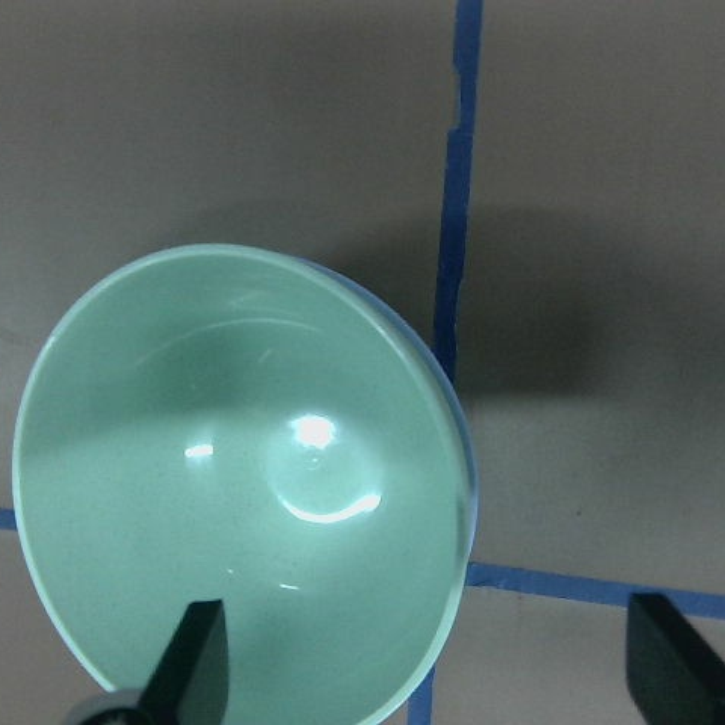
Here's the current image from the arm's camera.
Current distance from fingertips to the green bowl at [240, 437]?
Approximately 0.15 meters.

